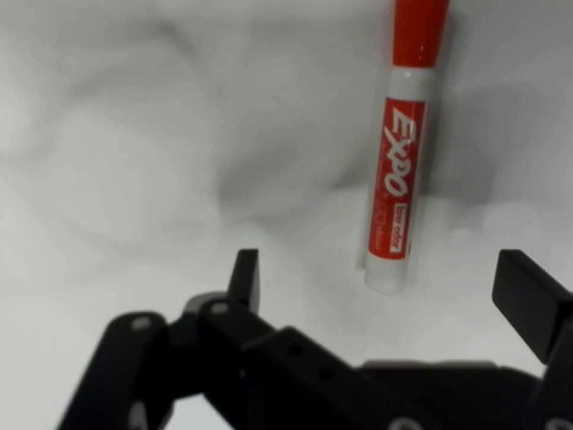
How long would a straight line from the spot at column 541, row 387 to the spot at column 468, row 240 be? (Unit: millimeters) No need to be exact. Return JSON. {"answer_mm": 125}
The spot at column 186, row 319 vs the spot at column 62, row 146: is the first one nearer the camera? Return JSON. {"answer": true}
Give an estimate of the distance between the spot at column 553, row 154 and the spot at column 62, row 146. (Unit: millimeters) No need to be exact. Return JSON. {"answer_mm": 209}
